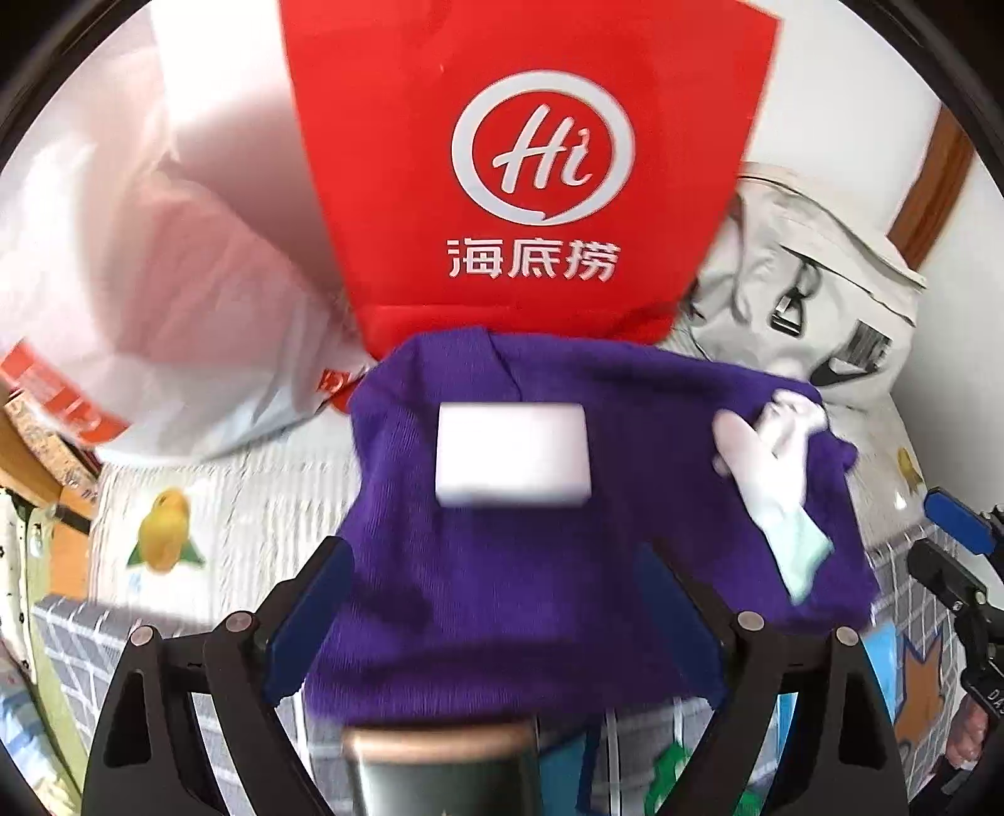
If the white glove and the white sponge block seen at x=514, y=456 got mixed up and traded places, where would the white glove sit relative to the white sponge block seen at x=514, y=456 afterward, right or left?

left

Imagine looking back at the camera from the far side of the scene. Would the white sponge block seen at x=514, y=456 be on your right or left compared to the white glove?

right

